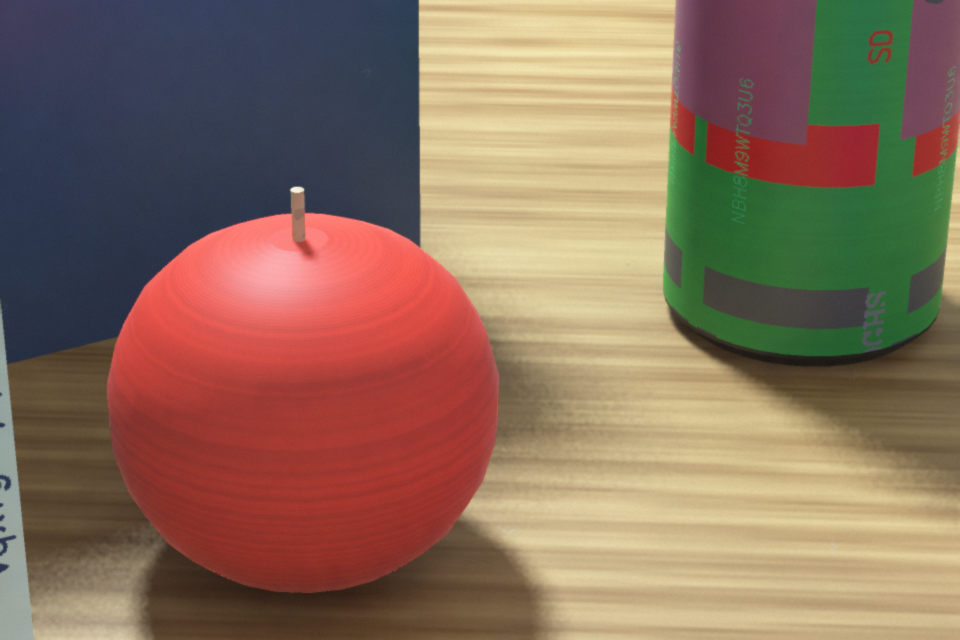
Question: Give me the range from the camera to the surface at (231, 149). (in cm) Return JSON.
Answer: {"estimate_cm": 56.1}

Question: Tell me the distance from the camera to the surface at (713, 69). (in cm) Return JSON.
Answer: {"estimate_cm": 53.0}

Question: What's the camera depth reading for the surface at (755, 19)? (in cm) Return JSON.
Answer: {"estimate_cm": 51.7}

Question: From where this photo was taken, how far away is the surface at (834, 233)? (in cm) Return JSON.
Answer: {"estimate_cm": 53.5}

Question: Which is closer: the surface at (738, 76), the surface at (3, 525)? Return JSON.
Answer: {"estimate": "surface at (3, 525)"}

